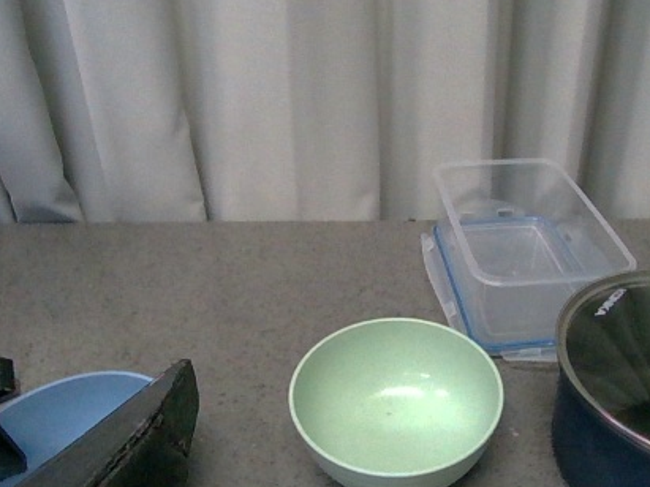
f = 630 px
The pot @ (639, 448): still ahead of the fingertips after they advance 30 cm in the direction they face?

no

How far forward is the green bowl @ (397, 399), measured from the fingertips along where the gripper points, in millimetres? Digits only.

253

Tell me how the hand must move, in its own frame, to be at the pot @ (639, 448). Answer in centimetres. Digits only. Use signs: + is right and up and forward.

[12, -18, 15]

